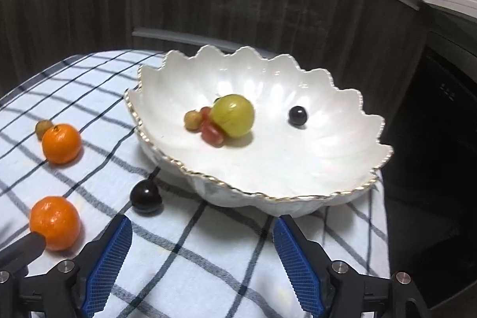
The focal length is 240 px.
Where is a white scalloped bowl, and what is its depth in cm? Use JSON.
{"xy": [281, 170], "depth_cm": 24.4}
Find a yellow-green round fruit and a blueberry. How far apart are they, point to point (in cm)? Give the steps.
Yellow-green round fruit: pixel (233, 113), depth ~ 24.6 cm
Blueberry: pixel (145, 198), depth ~ 19.4 cm
Gap across the image ~ 11.1 cm
Depth gap = 24.6 - 19.4 = 5.2 cm
Total distance = sqrt(gap across the image**2 + depth gap**2) = sqrt(11.1**2 + 5.2**2) = 12.3 cm
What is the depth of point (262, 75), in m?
0.348
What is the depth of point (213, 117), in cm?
25.9
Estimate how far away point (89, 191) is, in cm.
21.3
